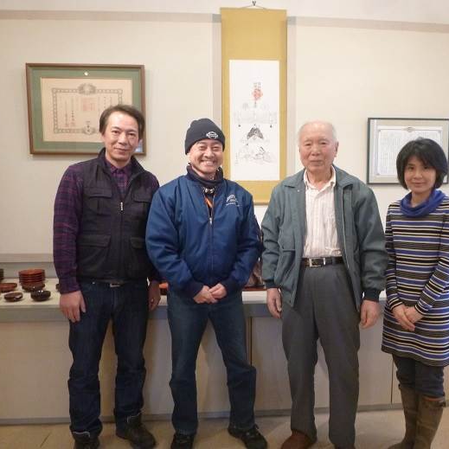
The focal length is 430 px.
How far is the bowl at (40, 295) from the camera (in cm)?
239.8
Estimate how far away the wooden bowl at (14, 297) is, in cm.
239.1
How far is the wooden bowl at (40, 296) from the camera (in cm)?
239.8
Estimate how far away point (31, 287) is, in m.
2.59
